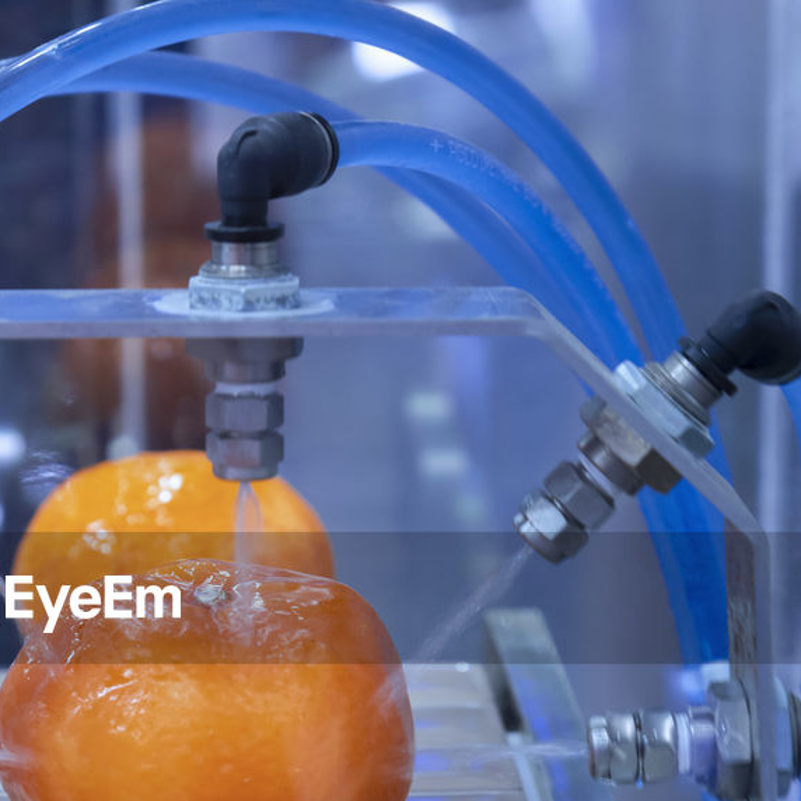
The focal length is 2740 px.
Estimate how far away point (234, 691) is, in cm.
47.9
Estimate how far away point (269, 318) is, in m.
0.459
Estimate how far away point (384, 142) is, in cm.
51.5
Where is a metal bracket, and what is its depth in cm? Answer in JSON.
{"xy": [69, 324], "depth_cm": 45.6}
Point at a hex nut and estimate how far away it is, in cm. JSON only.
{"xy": [731, 740], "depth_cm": 49.3}
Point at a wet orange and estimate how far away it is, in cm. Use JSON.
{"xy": [210, 726], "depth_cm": 47.7}
